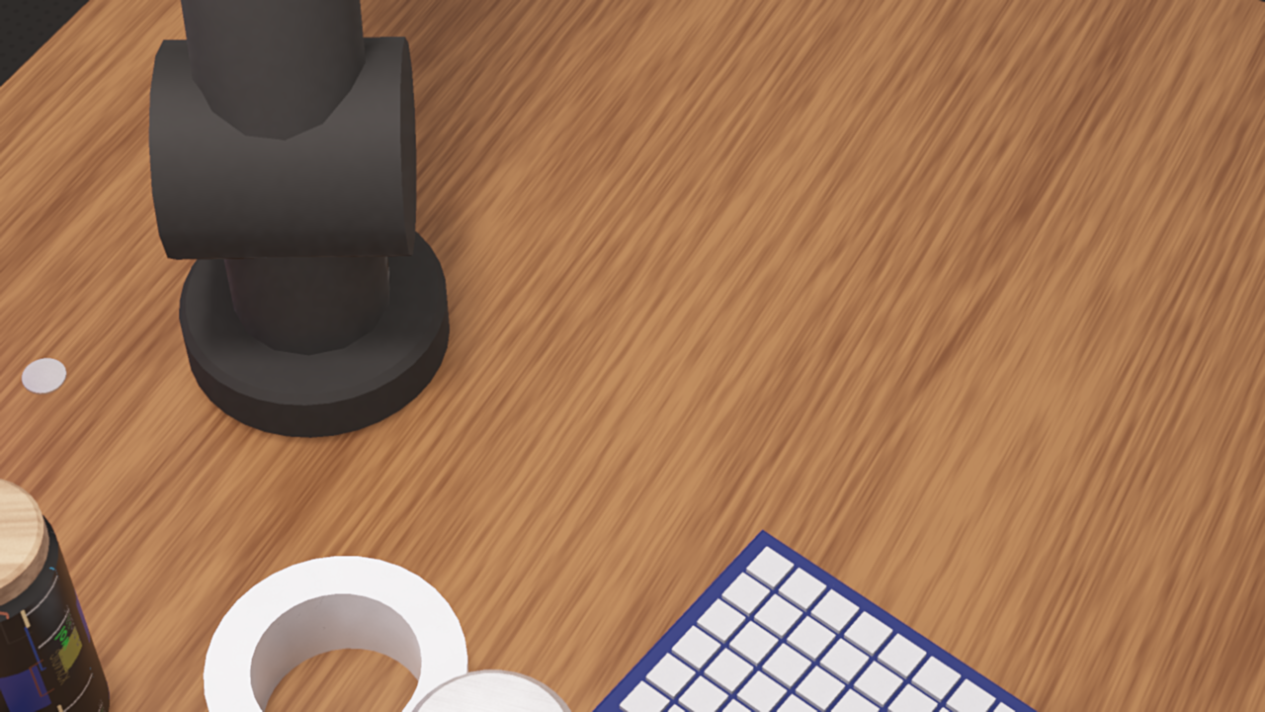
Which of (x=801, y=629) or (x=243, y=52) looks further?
(x=801, y=629)

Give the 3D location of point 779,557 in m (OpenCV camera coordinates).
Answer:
(0.070, 0.096, 1.046)

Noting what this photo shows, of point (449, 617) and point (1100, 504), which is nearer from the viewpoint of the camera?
point (449, 617)

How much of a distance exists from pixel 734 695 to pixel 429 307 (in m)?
0.260

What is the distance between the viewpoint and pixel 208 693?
3.156 ft

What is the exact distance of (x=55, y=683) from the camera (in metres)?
0.943

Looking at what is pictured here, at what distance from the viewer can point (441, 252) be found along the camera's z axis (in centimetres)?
118.6

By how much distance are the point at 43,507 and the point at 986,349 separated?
1.592ft

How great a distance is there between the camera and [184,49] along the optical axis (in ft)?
3.318

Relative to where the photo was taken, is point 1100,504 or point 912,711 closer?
point 912,711

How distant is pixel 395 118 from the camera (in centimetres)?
99.0

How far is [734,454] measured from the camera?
1105 mm

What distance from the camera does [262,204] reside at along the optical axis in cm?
99.6

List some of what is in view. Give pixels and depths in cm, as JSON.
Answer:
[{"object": "coin", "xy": [43, 376], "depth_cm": 112.8}]

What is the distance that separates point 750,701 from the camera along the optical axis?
3.274 feet

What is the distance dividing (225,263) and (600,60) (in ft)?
0.969

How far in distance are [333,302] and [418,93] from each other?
0.750ft

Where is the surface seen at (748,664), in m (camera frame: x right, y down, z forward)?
(0.054, 0.142, 1.013)
